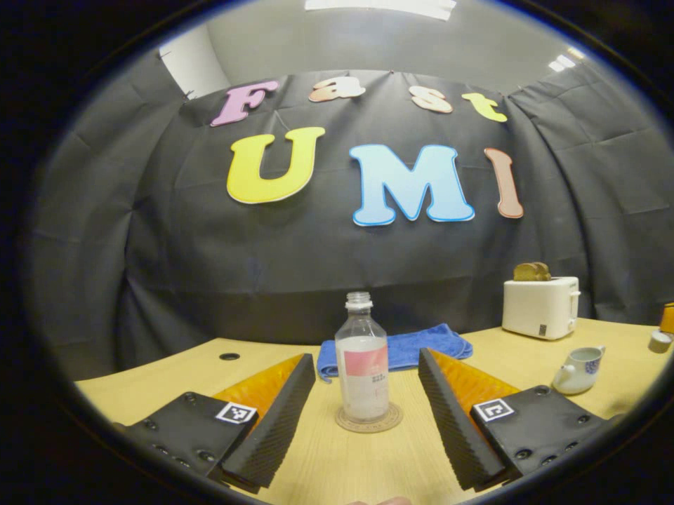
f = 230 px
Seen from the camera, which is farther off, pixel (514,299) or pixel (394,133)?
Answer:
Pixel (394,133) is more distant.
Measure the straight-line distance from pixel (514,299) to pixel (535,295).
Answer:
Roughly 86 mm.
Not the pixel distance, the real one: how far is pixel (289,246) from pixel (325,202)?
Answer:
182 mm or so.
Looking at this photo, is pixel (485,200) farther from the camera than pixel (535,295)? (Y/N)
Answer:
Y.
What distance is there between pixel (485,200) and pixel (317,240)?
Answer:
About 575 mm, straight-line.
How far away does pixel (325,202) sit from the point where this was shot?
Answer:
Roughly 654 mm.
is pixel (317,240) further away than 1000 mm from cam
(Y/N)
Answer:
N.
